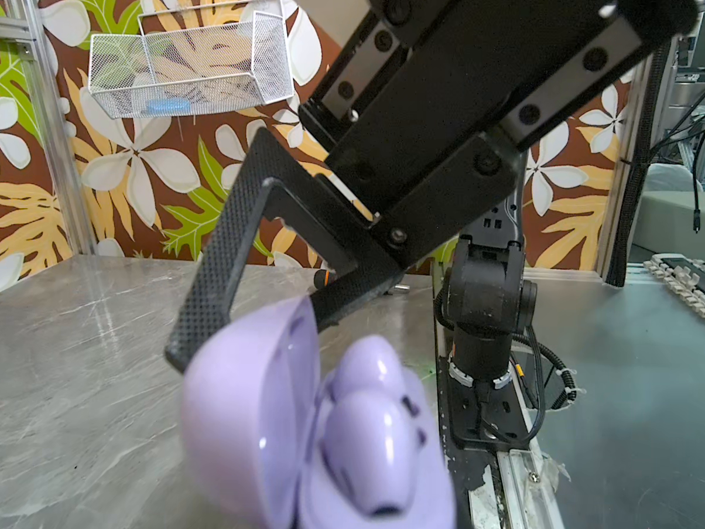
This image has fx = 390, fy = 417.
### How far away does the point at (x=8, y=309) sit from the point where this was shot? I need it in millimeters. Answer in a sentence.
The z-distance from the camera to the point at (x=8, y=309) is 630 mm.

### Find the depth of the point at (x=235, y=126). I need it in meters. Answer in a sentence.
Seen from the camera, the point at (x=235, y=126) lies at a depth of 0.711 m.

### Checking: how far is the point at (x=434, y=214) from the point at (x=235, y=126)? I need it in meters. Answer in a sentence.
The Euclidean distance from the point at (x=434, y=214) to the point at (x=235, y=126) measures 0.667 m.

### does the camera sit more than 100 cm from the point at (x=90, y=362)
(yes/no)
No.

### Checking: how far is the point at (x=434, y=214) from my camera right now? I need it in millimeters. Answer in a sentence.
In this image, the depth of the point at (x=434, y=214) is roughly 126 mm.

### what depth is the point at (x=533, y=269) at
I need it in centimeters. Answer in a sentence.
The point at (x=533, y=269) sits 69.7 cm from the camera.

